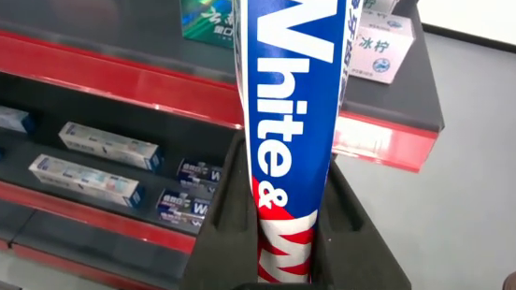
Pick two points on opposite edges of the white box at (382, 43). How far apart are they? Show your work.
Physical size: about 6.1 cm
Edge pixels: (374, 79), (389, 15)
Apparent size = sqrt((389 - 374)^2 + (79 - 15)^2) = 66 px
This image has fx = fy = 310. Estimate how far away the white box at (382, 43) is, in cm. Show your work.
Depth = focal length * physical size / apparent size = 310 * 6.1 / 66 = 28.7 cm
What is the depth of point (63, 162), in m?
0.722
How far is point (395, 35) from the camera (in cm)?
27.4
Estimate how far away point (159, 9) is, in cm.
34.3
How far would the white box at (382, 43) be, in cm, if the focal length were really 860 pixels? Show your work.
Depth = focal length * physical size / apparent size = 860 * 6.1 / 66 = 79.5 cm
